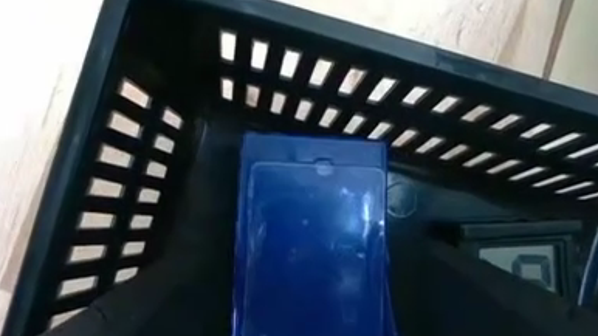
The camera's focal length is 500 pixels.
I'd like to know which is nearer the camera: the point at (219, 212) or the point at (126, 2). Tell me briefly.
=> The point at (126, 2).
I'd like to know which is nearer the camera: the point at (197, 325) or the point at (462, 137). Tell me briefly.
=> The point at (197, 325).
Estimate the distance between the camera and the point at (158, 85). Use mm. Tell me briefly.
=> Estimated at 111 mm.
